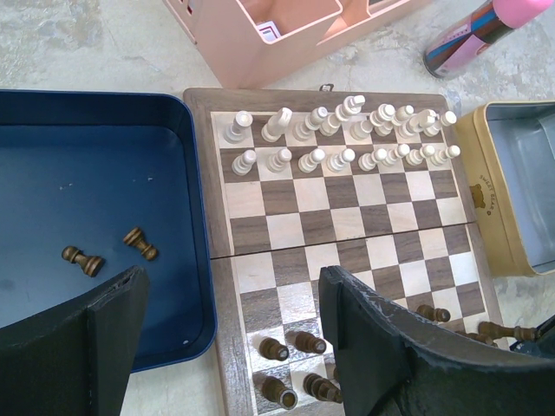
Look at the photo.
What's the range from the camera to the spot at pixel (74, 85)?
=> 29.5 cm.
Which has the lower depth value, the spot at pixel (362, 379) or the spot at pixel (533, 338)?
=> The spot at pixel (362, 379).
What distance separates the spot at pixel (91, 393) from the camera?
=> 9.3 cm.
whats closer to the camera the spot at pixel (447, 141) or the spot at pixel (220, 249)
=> The spot at pixel (220, 249).
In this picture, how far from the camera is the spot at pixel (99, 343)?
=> 9.7 cm.
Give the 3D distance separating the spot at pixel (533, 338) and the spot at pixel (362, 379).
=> 30.9 cm.
